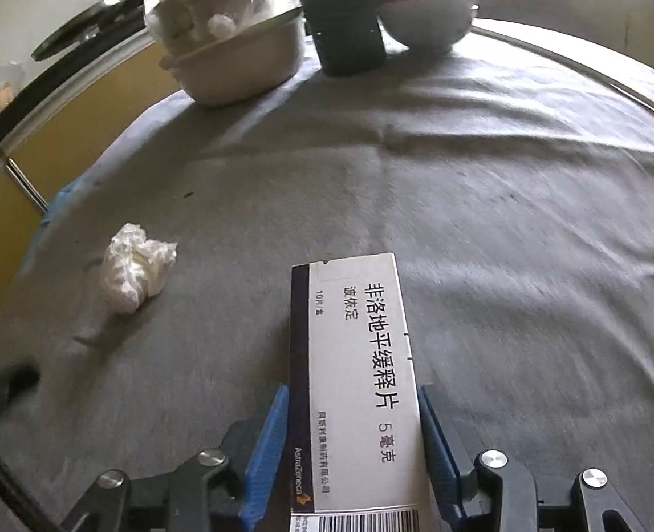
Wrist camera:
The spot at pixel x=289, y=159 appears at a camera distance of 24.6 cm.
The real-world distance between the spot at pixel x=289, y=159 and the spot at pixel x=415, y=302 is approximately 14.9 cm.
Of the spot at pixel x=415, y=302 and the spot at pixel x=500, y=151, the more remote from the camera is the spot at pixel x=500, y=151.
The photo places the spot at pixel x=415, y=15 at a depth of 28.1 cm.
